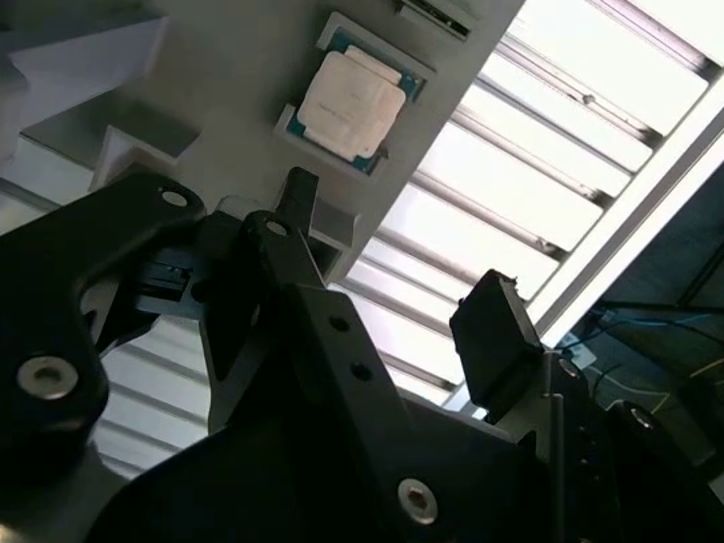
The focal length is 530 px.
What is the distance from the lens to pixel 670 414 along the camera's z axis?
1.476 metres

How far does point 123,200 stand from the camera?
0.096 meters

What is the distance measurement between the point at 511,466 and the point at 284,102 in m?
0.226

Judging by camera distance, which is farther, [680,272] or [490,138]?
[680,272]

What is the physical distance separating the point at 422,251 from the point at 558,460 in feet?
0.781

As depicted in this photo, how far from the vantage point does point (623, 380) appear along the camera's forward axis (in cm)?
142.3

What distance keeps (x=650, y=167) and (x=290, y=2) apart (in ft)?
0.682

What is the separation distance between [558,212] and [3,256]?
0.283m

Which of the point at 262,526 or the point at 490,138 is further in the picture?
the point at 490,138

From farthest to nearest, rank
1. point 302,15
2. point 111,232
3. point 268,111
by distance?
point 268,111, point 302,15, point 111,232

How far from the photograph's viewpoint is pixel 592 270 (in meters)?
0.320

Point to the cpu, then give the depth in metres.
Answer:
(352, 102), 0.253 metres

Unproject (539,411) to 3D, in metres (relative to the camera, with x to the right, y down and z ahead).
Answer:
(0.034, 0.027, 0.101)

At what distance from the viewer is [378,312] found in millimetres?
338

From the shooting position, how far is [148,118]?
271 mm

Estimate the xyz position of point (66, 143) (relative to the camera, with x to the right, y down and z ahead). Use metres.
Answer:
(-0.161, -0.069, 0.283)

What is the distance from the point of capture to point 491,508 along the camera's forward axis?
0.248 feet

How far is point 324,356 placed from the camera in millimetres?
78
